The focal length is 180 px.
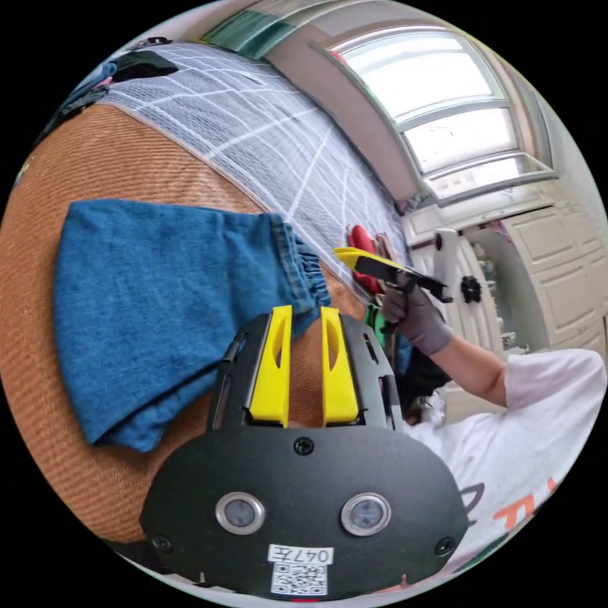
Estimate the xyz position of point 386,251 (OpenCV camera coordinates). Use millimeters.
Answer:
(609, -440, 1229)

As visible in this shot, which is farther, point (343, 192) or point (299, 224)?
point (343, 192)

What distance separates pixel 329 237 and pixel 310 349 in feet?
2.188

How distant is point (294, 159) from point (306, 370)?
118.4 cm

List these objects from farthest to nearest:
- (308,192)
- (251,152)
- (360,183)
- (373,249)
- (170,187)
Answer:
(360,183) > (373,249) > (308,192) > (251,152) > (170,187)

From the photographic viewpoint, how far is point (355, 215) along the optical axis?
1.437 metres

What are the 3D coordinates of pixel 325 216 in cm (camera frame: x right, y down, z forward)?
(11.9, -57.1, 100.6)

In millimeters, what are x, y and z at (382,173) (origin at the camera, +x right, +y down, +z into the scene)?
(1549, -2729, 2755)

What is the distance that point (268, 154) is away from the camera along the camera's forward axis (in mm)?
702

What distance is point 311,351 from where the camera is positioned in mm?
674

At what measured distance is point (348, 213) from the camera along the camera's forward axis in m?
1.303

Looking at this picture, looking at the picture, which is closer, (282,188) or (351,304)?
(282,188)

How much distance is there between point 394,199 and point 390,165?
0.848 metres

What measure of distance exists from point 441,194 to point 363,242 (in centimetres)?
309.4

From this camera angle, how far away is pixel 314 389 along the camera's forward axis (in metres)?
0.638

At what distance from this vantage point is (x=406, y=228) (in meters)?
3.092

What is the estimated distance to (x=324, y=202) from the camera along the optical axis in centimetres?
104.3

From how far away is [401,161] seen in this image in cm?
240.4

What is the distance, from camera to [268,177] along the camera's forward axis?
676 mm

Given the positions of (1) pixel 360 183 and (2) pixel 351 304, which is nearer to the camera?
(2) pixel 351 304

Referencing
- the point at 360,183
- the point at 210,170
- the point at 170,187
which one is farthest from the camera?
the point at 360,183

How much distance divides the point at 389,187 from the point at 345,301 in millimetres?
3640

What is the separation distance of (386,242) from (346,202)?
50.8 centimetres
